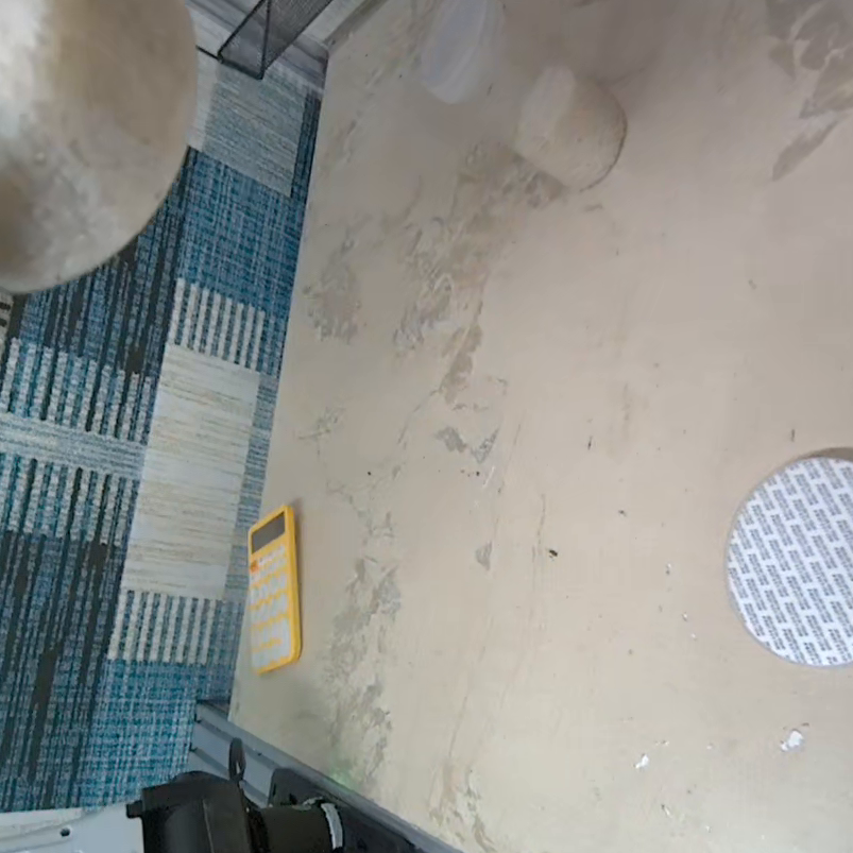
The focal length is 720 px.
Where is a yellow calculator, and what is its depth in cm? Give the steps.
Pixel: (272, 543)
Endpoints: (268, 515), (276, 668)
Size in pixels = √((276 - 268)² + (668 - 515)²) = 153 px
Physical size ≈ 14.0 cm
Depth = focal length × physical size / size in pixels = 720 × 14.0 / 153 = 65.9 cm
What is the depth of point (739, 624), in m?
0.34
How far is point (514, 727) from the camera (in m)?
0.44
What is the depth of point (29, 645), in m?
0.71
